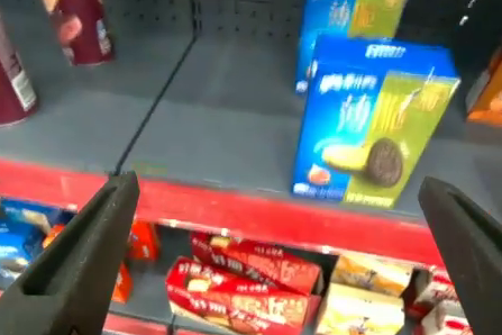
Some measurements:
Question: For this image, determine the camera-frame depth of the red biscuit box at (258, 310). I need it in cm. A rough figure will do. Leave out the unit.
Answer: 58

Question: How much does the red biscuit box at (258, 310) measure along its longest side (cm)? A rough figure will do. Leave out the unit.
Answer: 23

